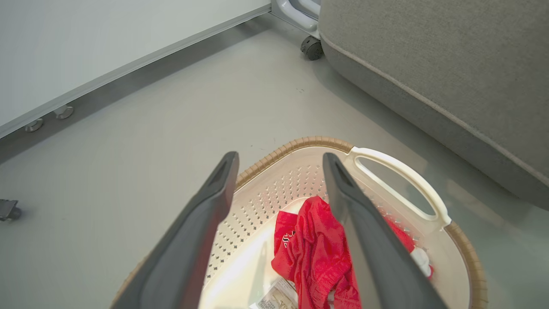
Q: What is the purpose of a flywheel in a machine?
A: A flywheel stores rotational energy and helps to keep the speed of the machine steady.
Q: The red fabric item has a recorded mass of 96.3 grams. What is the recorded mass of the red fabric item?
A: The recorded mass of the red fabric item is 96.3 grams.
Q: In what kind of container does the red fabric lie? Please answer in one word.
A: Basket
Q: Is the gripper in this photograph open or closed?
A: It is open.
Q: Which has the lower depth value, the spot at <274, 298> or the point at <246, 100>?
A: the spot at <274, 298>
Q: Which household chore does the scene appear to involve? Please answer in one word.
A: Laundry
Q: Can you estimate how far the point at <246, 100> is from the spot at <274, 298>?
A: approximately 38.3 centimetres
